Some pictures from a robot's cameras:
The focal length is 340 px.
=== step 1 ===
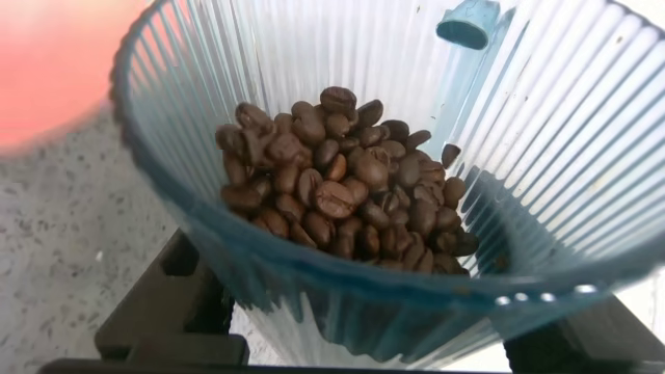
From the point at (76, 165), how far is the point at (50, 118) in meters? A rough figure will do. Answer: ~0.02 m
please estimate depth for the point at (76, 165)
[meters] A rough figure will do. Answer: Somewhere near 0.15 m.
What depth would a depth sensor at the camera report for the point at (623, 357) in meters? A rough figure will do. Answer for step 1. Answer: 0.06 m.
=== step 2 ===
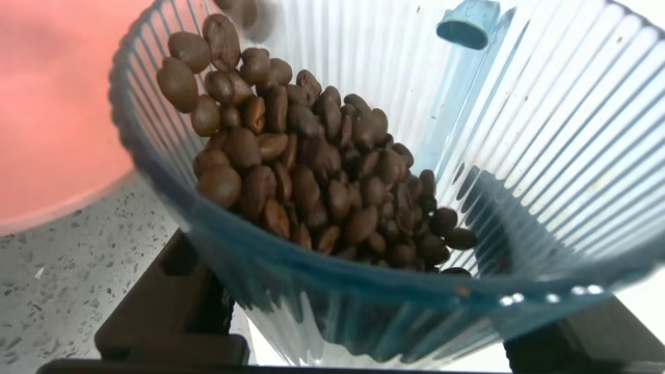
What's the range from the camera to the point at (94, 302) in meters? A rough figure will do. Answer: Estimated at 0.16 m.
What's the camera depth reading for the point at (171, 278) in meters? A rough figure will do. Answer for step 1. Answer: Close to 0.08 m.
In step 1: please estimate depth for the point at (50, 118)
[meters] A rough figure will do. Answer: Estimated at 0.14 m.
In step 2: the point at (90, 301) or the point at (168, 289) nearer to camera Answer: The point at (168, 289), by the look of it.
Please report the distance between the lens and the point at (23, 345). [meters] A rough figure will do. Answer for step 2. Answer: The camera is 0.13 m from the point at (23, 345).
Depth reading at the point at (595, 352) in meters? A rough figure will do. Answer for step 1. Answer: Somewhere near 0.07 m.
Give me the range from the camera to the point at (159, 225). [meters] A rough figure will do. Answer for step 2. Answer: 0.20 m, roughly.
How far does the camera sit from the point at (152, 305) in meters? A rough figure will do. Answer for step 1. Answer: Estimated at 0.07 m.
